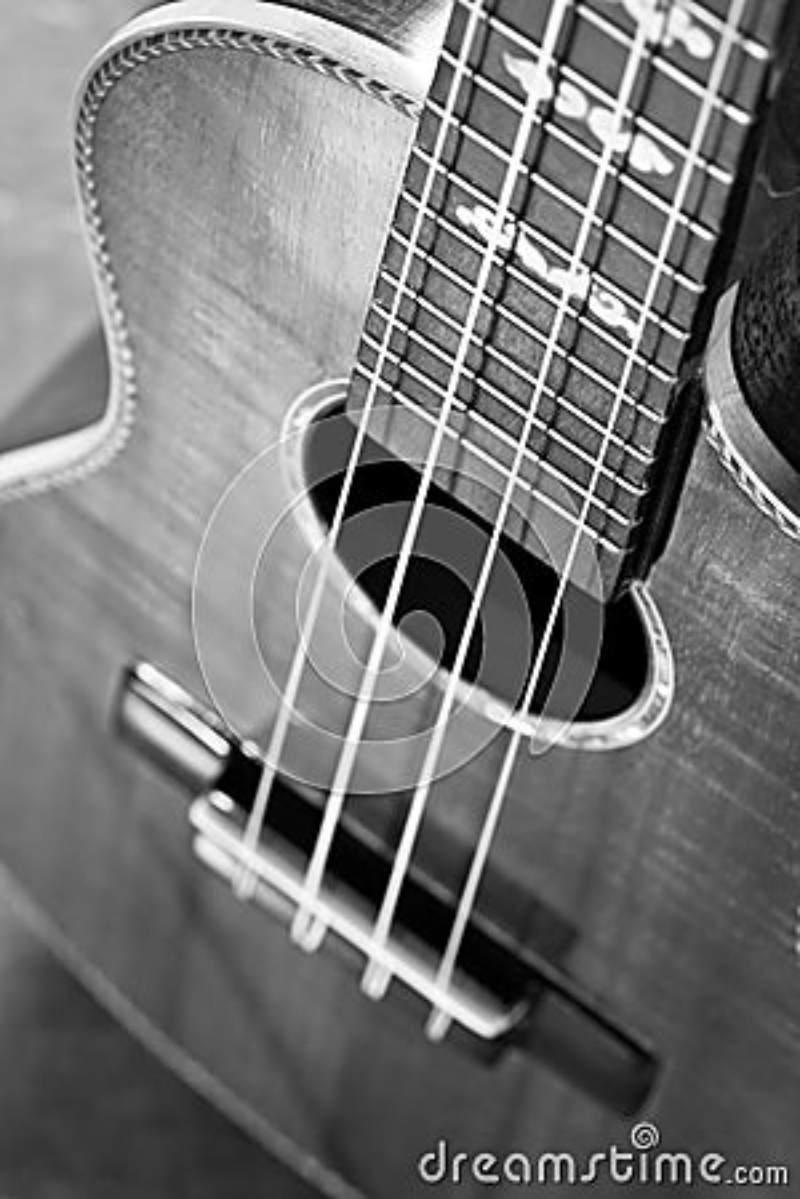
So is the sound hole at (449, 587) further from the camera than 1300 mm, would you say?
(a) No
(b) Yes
(a) No
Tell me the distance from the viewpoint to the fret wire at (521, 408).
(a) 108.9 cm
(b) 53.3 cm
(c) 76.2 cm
(b) 53.3 cm
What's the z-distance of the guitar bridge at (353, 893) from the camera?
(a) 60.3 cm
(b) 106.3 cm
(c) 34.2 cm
(a) 60.3 cm
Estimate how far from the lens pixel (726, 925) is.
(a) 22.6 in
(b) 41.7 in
(a) 22.6 in
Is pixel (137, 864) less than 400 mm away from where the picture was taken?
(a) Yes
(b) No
(b) No
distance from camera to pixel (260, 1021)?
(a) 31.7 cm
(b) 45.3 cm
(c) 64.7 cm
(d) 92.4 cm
(c) 64.7 cm
